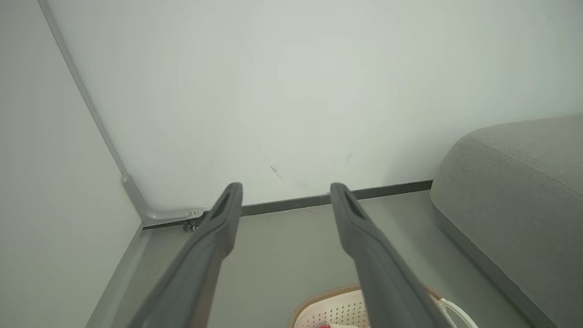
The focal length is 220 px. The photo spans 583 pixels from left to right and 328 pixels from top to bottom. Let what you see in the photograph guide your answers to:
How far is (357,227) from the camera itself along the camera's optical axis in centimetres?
7.8

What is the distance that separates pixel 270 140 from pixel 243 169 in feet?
0.493

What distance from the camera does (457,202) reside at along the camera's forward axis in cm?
60.6

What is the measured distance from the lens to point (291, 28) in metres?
0.612

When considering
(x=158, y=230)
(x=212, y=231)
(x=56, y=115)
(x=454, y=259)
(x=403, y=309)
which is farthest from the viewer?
(x=158, y=230)

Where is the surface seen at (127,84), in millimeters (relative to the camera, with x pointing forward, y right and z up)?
(648, -492, 265)

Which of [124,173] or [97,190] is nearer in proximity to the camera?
[97,190]

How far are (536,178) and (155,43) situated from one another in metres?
0.976

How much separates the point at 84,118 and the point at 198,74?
360mm

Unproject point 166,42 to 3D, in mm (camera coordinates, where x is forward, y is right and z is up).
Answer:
(607, -349, 368)

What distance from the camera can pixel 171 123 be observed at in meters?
0.712

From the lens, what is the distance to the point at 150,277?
2.250 feet

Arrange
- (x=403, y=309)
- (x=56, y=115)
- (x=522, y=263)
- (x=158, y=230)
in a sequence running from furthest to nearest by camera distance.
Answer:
(x=158, y=230), (x=56, y=115), (x=522, y=263), (x=403, y=309)

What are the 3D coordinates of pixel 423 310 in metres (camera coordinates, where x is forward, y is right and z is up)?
(0.051, 0.031, -0.033)

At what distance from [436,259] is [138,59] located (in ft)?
3.540

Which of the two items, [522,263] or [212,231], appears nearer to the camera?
[212,231]

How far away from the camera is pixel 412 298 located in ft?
0.178

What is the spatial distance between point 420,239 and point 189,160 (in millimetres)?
846

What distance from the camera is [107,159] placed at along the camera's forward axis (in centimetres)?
69.6

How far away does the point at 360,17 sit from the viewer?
60.9 centimetres

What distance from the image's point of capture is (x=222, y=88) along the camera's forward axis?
677 mm

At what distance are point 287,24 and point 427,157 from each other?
2.323 ft
